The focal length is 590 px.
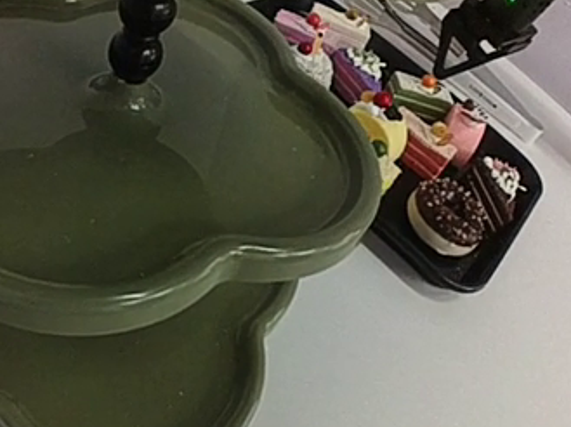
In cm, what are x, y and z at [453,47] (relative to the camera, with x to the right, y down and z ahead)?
(18.9, -18.3, 62.3)

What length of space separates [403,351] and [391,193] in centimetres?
15.3

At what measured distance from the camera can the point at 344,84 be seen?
0.559m

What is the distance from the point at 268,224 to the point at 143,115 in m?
0.077

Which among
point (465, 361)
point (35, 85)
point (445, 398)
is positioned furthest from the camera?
point (465, 361)

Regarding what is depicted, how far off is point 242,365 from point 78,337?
0.315ft

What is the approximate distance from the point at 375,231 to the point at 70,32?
0.273 meters

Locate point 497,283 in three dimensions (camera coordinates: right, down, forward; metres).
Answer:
(0.182, 0.059, 0.483)

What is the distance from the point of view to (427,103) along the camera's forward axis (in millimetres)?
570

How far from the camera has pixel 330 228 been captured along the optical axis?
0.237 meters

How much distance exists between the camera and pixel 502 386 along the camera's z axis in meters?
0.416

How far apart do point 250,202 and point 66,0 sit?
0.530 ft

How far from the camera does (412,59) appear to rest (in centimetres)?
61.5

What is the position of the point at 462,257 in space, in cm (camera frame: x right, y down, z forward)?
(14.9, 3.7, 48.0)

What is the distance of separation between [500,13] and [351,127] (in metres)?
0.390

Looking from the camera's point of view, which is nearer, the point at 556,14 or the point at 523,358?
the point at 523,358

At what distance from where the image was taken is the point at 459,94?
2.164 ft

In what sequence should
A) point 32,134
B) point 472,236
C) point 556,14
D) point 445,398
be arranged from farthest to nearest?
point 556,14 → point 472,236 → point 445,398 → point 32,134

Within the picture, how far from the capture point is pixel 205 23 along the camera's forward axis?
0.326 metres

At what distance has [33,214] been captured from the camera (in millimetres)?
200

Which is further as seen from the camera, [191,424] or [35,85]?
[191,424]

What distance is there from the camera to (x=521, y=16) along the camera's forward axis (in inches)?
22.37

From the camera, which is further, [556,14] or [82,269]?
[556,14]
